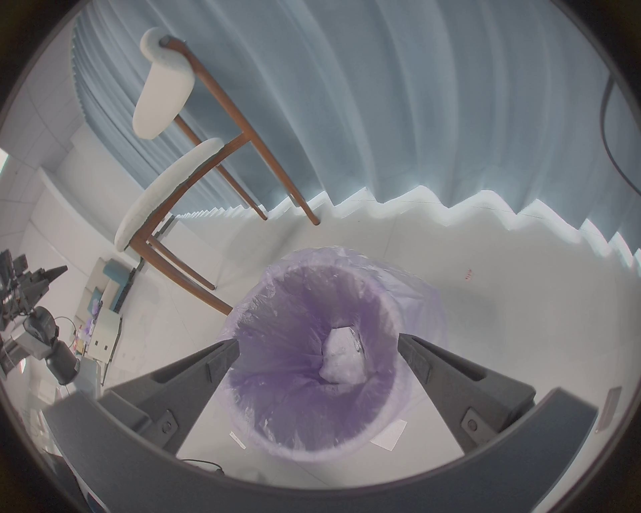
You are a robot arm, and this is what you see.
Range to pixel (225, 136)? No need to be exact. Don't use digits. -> fifty-four centimetres
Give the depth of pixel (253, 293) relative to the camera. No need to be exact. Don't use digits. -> twenty-four centimetres
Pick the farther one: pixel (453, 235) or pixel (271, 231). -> pixel (271, 231)
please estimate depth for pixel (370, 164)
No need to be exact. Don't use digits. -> forty-three centimetres
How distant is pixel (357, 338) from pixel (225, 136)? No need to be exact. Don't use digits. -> eighty centimetres
